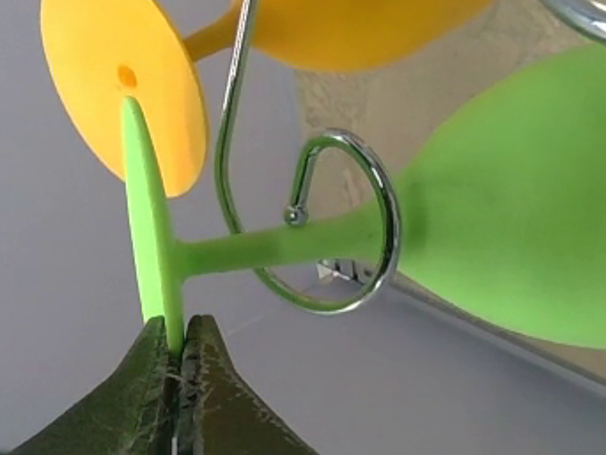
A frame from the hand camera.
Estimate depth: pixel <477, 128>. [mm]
159 millimeters.
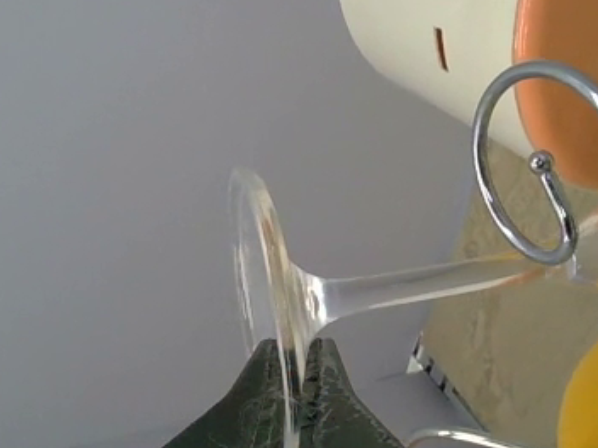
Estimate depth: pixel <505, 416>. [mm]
654 millimeters.
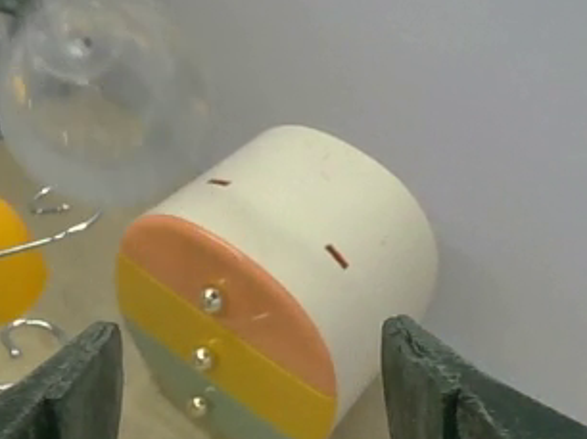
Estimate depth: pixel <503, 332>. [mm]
748 millimeters.
